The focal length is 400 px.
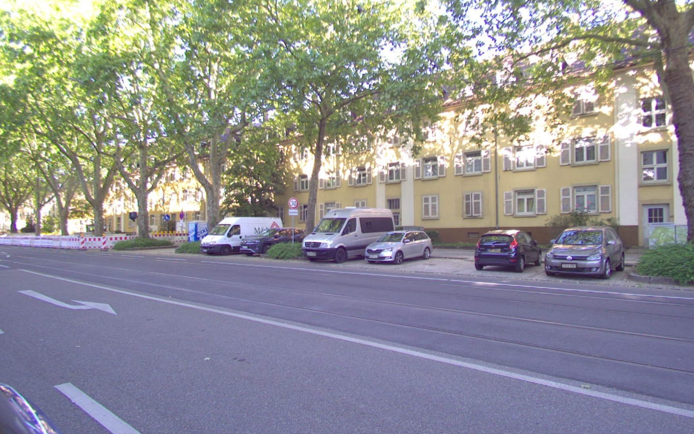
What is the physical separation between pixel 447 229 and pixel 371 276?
59.3 ft

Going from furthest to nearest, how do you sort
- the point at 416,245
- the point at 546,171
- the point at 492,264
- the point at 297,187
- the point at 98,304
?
the point at 297,187
the point at 546,171
the point at 416,245
the point at 492,264
the point at 98,304

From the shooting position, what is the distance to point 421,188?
3066 cm

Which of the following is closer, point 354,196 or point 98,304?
point 98,304

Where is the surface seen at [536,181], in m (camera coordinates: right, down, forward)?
(12.24, -2.20, 25.45)

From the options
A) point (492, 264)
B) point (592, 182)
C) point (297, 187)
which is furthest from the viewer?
point (297, 187)

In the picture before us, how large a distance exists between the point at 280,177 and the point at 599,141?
25.5 meters

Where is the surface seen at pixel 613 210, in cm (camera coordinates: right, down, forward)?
(1542, -34, 2279)

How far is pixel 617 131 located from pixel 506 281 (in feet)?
56.5

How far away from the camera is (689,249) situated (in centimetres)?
1109

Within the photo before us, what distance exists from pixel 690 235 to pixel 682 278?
4282 mm

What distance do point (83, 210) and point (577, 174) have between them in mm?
72549

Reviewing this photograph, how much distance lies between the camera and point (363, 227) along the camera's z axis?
65.1 ft

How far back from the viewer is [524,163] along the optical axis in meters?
26.1

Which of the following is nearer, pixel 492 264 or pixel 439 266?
pixel 492 264

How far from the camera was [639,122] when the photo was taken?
22006 millimetres

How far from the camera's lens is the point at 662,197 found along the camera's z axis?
69.9 feet

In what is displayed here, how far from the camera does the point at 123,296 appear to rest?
9.05 metres

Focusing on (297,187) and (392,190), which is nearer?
(392,190)

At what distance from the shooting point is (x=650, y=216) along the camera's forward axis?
21.6 metres

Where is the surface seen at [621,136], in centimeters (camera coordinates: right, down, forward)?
(1563, -443, 2251)

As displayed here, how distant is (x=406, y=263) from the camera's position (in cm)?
1842

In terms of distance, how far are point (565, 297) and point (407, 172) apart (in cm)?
2383
